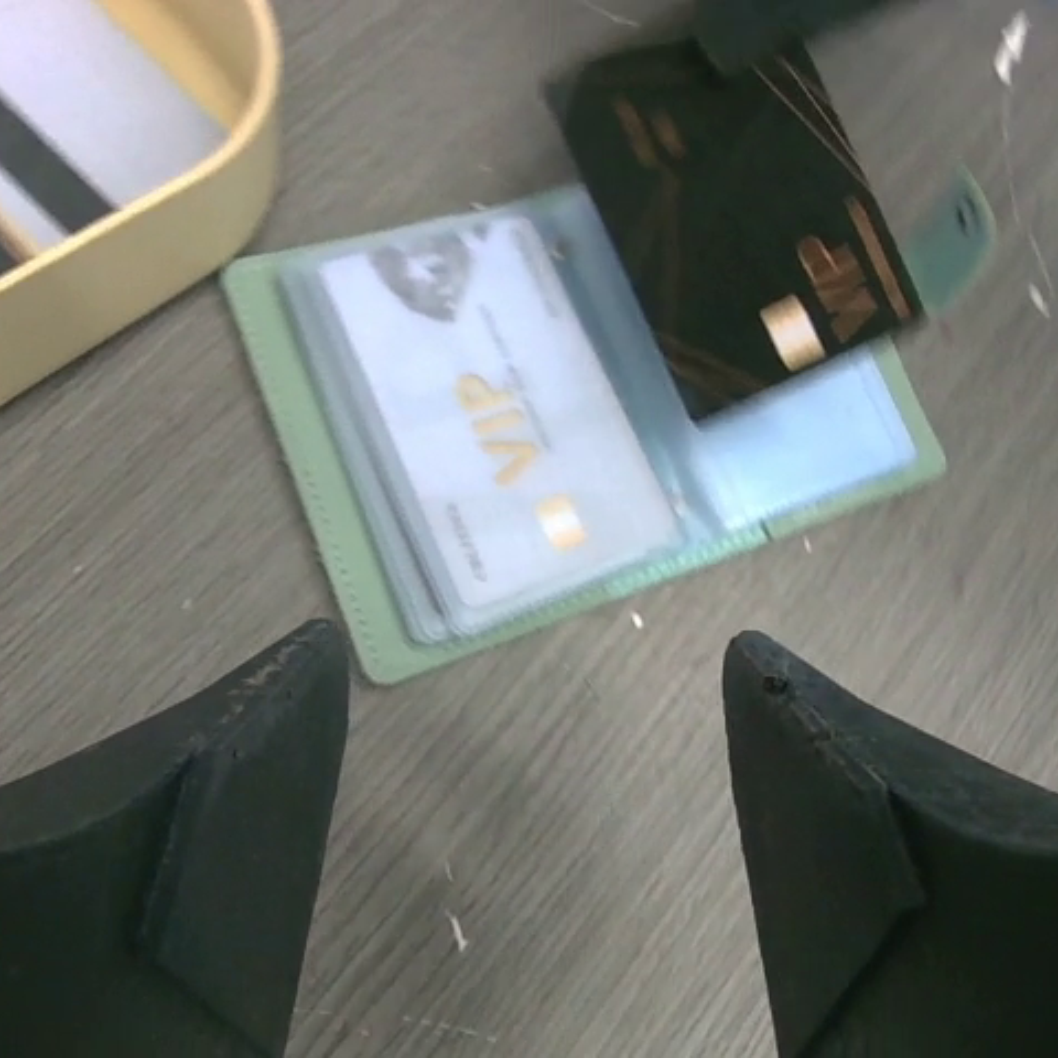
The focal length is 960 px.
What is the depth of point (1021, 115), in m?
0.292
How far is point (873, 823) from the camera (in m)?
0.082
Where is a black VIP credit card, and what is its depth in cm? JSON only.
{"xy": [715, 153], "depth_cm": 20.2}
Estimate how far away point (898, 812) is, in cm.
7.7
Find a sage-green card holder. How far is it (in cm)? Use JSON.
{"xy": [765, 468], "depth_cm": 23.2}
